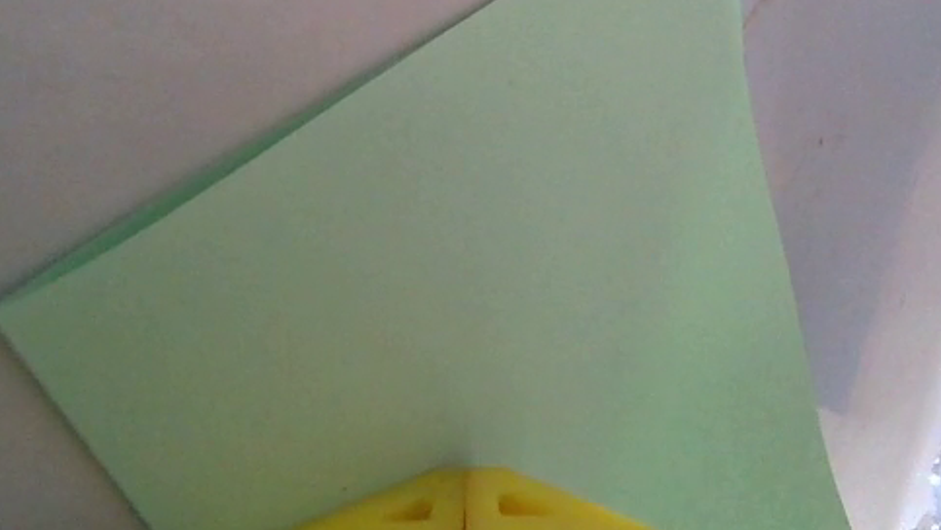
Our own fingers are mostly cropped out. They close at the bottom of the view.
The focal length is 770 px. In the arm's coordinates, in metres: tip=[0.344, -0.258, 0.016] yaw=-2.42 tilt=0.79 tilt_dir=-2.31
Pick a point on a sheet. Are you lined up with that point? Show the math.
Sheet: pixel (468, 262)
Going straight down, the gripper lands at: (461, 506)
Gap right in the picture ≈ 0.001 m
Gap up in the picture ≈ 0.033 m
Picture right, in the arm's axes = (cos(yaw), sin(yaw)) = (cos(-2.42), sin(-2.42)) = (-0.751, -0.661)
Picture up, in the arm's axes = (-sin(yaw), cos(yaw)) = (0.661, -0.751)
Move = gap right × picture right + gap up × picture up = 0.001 × (-0.751, -0.661) + 0.033 × (0.661, -0.751) = (0.021, -0.025) m
Target = tip + move = (0.344, -0.258) + (0.021, -0.025) = (0.365, -0.283) m
Distance to move = √(0.021² + (-0.025)²) = 0.033 m
Lined up (within 0.02 m)? 0.033 ≥ 0.02, so no
